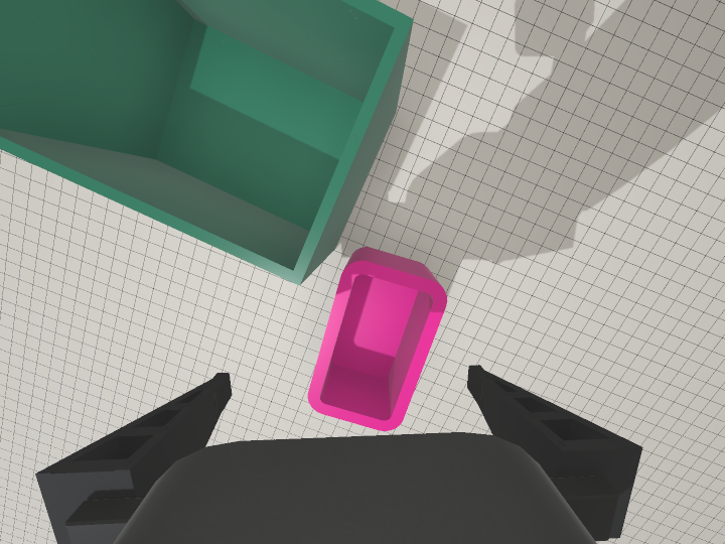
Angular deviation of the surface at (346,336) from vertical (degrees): 90 degrees
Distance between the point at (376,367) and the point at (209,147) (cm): 20.6 cm
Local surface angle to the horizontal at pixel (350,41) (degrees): 90 degrees
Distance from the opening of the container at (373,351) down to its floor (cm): 4.8 cm
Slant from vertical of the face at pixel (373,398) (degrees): 0 degrees
